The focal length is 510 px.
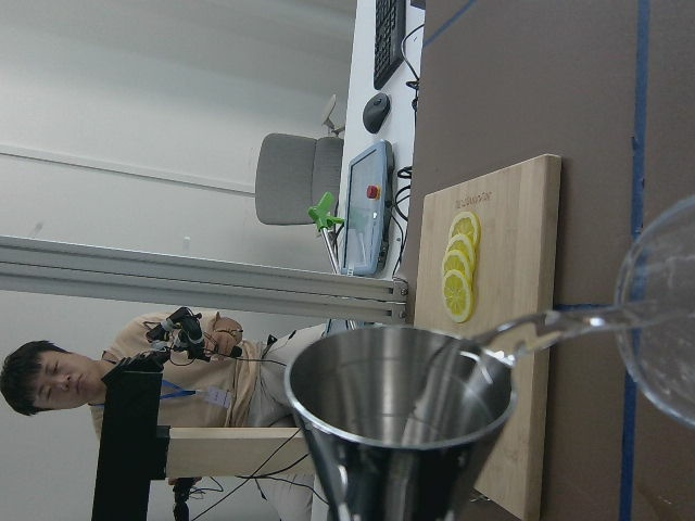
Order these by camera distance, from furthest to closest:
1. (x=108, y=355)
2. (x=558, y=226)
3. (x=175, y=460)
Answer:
(x=108, y=355)
(x=175, y=460)
(x=558, y=226)

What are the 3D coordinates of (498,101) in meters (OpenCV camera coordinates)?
(0.171, -0.184, 0.572)

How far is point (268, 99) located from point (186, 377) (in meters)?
1.67

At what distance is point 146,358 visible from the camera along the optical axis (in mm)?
1232

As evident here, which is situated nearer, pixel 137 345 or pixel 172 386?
pixel 172 386

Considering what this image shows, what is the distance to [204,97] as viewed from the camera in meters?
2.64

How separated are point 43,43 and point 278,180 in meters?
1.35

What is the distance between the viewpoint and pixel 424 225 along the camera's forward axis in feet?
2.22

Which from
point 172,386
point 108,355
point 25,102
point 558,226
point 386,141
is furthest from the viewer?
point 25,102

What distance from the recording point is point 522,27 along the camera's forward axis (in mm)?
546

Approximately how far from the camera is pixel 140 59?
2554 millimetres

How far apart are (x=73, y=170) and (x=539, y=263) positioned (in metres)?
2.49

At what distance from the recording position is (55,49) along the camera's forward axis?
2432 millimetres

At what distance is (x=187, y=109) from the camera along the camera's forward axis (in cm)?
260.4

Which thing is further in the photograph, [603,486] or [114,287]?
[114,287]

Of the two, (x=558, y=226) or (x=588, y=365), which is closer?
(x=588, y=365)

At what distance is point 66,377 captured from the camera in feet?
4.98

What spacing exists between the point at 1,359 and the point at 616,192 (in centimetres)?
260.9

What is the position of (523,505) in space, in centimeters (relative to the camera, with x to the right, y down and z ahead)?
(15.3, 21.1, 43.9)

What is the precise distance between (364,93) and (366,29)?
0.692 feet

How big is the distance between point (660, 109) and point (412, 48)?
2.656ft

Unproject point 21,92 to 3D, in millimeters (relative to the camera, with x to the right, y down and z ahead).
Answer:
(-1544, -807, 2373)

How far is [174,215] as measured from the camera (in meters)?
2.53
